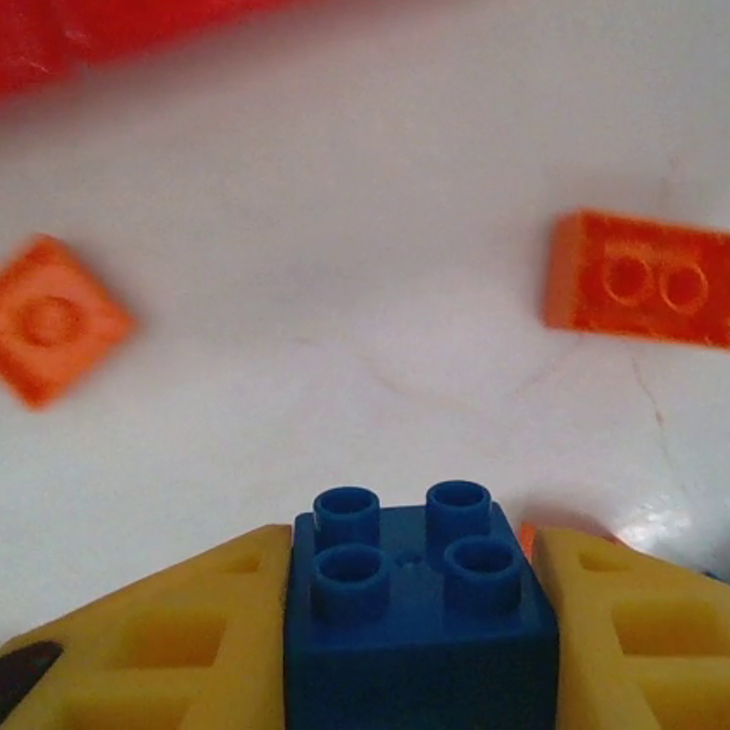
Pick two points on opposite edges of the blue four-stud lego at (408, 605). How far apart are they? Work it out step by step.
Real span ≈ 2.9 cm
Edge pixels: (287, 605), (549, 605)
Apparent span = 549 - 287 = 262 px
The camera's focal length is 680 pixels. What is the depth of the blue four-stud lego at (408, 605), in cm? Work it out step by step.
Distance = focal length × real span / apparent span = 680 × 2.9 / 262 = 7.5 cm
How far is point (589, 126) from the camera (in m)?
0.197
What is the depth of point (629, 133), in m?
0.198
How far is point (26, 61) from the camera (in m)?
0.143
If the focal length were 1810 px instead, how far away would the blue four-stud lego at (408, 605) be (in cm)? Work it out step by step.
Distance = focal length × real span / apparent span = 1810 × 2.9 / 262 = 20.0 cm
